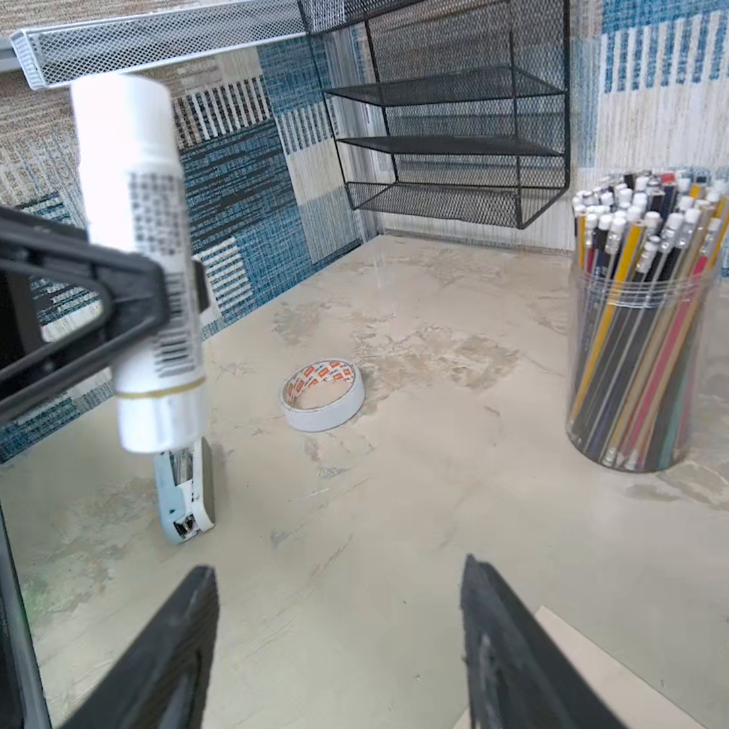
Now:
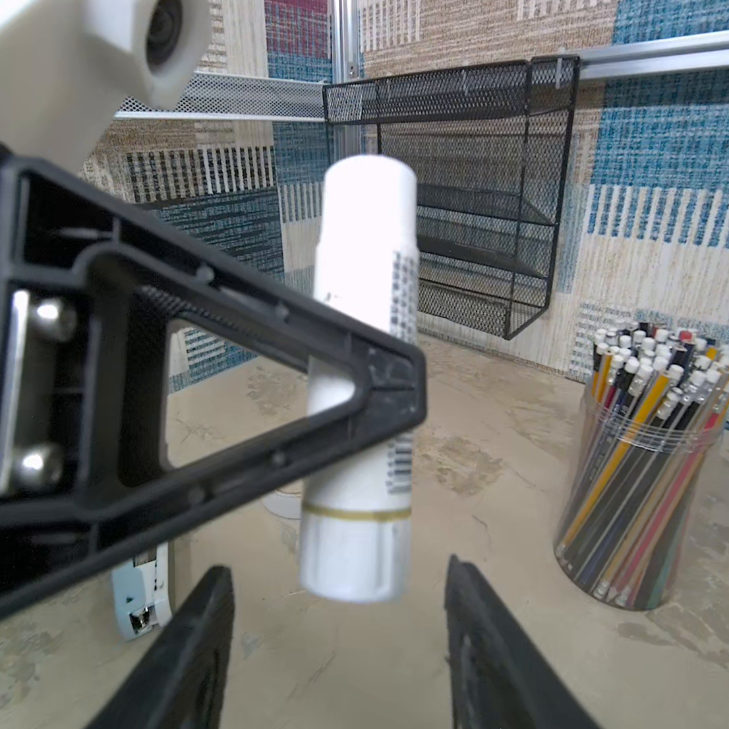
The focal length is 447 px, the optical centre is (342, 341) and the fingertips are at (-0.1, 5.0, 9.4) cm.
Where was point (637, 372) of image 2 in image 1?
[610, 227]
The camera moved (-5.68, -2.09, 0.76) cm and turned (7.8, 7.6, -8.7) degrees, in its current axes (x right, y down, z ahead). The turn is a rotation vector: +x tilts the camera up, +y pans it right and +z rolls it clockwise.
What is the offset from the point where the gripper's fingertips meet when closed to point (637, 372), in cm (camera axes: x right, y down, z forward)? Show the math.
Match in image 1: (610, 227)
Lens distortion: small
Without the rotation = (610, 227) rotated by (-7.8, -7.6, 8.7) degrees = (539, 329)
Disparity in x = 539 - 637 = -98 px
Pixels from centre = 539 - 342 = 197 px
Depth = (focal length × move right - pixels from centre × move ahead) / disparity = (447 × (-5.68) - 197 × 0.76) / (-98) = (-2538.96 - 149.72) / (-98) = -2688.68 / (-98) = 27.4 cm
Right of the camera = (x - centre x) × depth / focal length = (637 - 342) × 27.4 / 447 = 18.1 cm
Down from the camera = (y - centre y) × depth / focal length = (372 - 341) × 27.4 / 447 = 1.9 cm
From the fingertips = (right, down, depth) - fingertips = (18.1, 1.9, 27.4) - (-0.1, 5.0, 9.4) = (18.2, -3.1, 18.0) cm
Between the fingers? no
